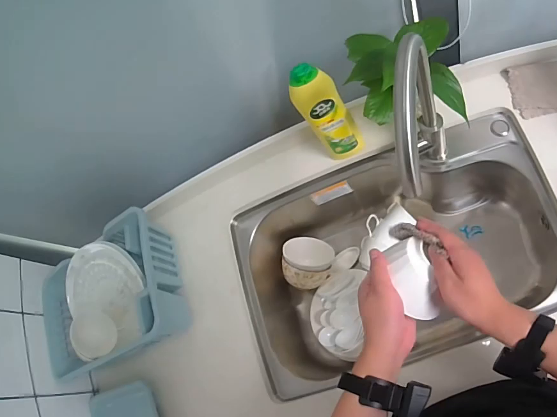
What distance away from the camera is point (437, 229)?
0.456 meters

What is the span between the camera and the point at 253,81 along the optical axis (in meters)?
0.854

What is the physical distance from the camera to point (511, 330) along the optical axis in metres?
0.361

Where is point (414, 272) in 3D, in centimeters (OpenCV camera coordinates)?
(16.4, 7.7, 45.3)

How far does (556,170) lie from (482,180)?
0.599 feet

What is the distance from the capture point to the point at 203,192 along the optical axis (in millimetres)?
862

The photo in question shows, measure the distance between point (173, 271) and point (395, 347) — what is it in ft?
1.793

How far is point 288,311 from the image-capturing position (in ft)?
2.897

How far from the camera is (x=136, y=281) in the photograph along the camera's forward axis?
80.2 cm

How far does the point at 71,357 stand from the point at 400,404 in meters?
0.813

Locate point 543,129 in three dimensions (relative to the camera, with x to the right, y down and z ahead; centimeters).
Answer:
(47.0, -16.7, 59.8)

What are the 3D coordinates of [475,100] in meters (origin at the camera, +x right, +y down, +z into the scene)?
(0.366, -0.226, 0.683)

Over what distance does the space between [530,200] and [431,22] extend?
0.383 m

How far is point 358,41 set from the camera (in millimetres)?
590

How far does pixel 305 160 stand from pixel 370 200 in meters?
0.260

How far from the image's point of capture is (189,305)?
82.3 cm

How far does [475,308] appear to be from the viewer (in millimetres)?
388
